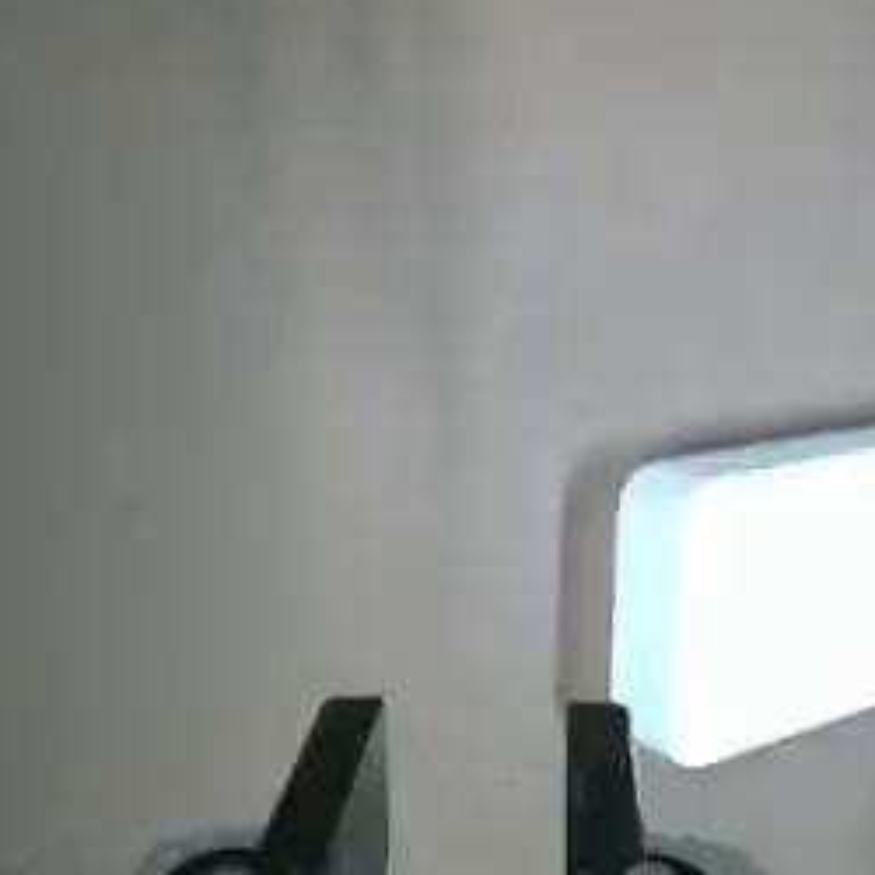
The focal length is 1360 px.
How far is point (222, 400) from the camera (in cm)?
31.4
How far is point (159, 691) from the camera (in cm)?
31.3
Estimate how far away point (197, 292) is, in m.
0.307
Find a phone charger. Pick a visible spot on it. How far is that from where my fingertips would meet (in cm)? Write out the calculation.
Where the fingertips would meet: pixel (483, 775), depth ≈ 15.6 cm
Phone charger: pixel (803, 579), depth ≈ 41.9 cm
Forward = object depth − fingertip depth = 41.9 − 15.6 = 26.3 cm
Right of the fingertips ≈ 8.5 cm
Down from the fingertips ≈ 2.5 cm
Straight-line distance = √(forward² + right² + down²) = √(26.3² + 8.5² + 2.5²) = 27.8 cm
